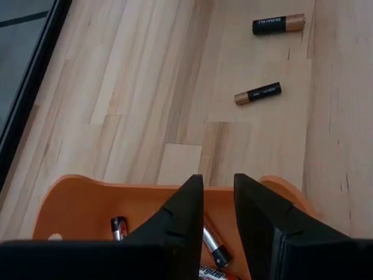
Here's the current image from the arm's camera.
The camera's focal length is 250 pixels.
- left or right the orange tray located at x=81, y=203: left
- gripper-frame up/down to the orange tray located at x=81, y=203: 7.0 cm down
